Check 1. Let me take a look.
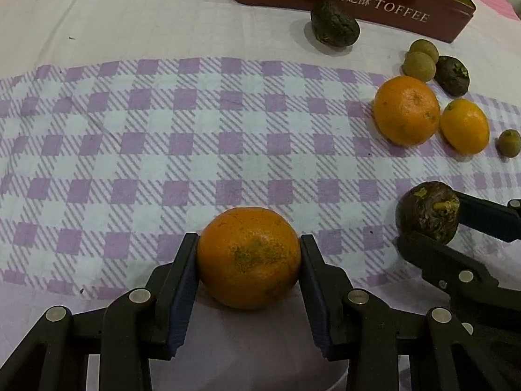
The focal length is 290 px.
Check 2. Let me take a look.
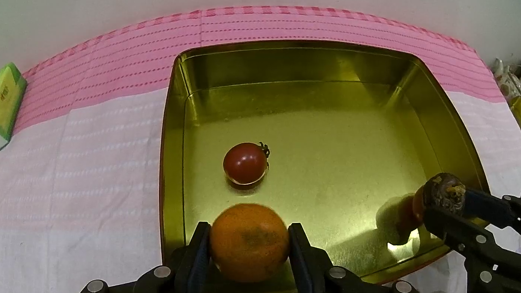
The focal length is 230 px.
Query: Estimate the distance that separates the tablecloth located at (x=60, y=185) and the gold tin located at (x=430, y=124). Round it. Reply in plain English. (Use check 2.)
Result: Measured in 3D, the distance from the tablecloth located at (x=60, y=185) to the gold tin located at (x=430, y=124) is 36 centimeters.
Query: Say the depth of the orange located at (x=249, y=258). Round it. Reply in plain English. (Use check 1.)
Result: Seen from the camera, the orange located at (x=249, y=258) lies at a depth of 10 centimeters.
